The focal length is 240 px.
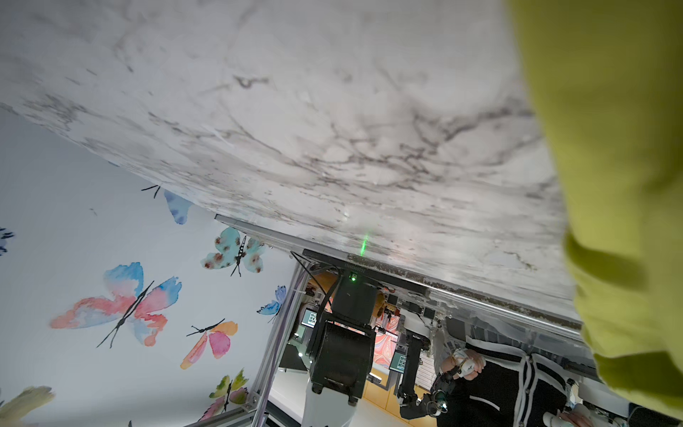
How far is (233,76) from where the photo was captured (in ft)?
0.151

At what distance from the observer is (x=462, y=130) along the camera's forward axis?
0.040m
